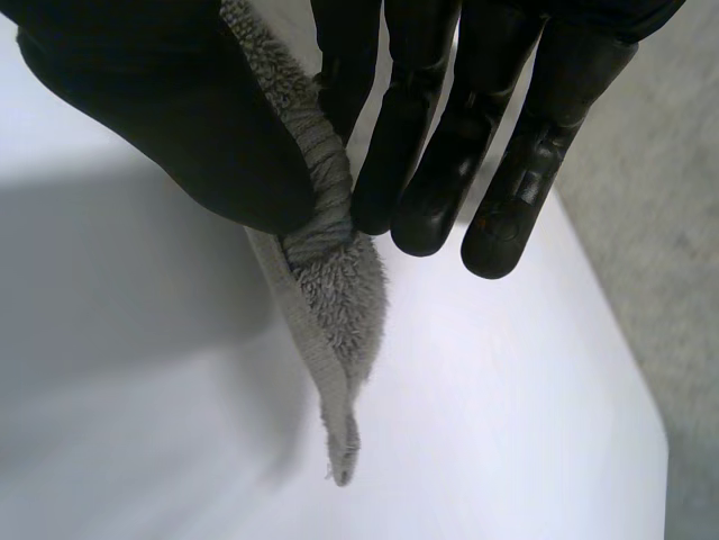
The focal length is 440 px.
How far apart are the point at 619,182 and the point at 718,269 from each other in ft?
0.495

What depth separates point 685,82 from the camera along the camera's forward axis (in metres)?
0.499

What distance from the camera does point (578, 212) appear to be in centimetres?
59.7

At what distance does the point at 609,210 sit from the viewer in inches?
22.59

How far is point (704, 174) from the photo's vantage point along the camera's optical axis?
20.01 inches

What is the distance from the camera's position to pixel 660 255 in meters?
0.553

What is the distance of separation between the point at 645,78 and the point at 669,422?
0.446 m

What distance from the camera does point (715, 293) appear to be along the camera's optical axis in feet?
1.737

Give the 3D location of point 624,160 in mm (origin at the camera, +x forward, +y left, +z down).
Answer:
(551, -337, -133)

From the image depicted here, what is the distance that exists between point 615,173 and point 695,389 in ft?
0.977

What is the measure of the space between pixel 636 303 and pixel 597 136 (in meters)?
0.224

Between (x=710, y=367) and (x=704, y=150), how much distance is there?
0.879 ft

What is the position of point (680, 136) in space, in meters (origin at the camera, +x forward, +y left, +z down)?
(0.513, -0.380, -0.152)

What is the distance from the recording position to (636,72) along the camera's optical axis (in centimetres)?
52.3

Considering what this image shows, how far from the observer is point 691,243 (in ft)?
1.742

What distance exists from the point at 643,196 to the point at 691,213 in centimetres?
5.4

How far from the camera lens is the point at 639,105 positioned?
52.8 cm

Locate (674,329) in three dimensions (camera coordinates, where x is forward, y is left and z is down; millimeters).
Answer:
(563, -410, 80)
